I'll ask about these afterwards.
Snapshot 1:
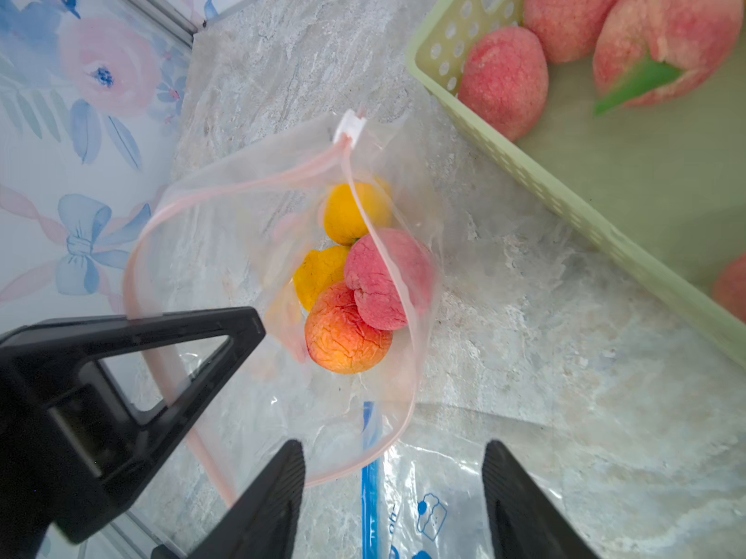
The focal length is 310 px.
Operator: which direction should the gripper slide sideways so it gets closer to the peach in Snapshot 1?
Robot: right
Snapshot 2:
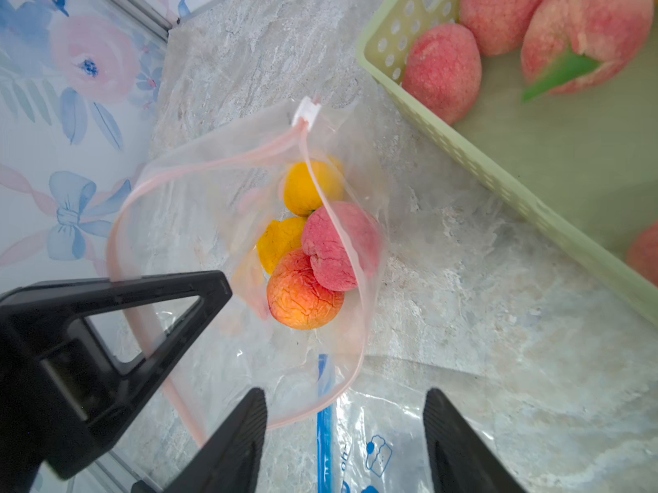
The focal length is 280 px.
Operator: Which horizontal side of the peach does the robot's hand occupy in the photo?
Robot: left
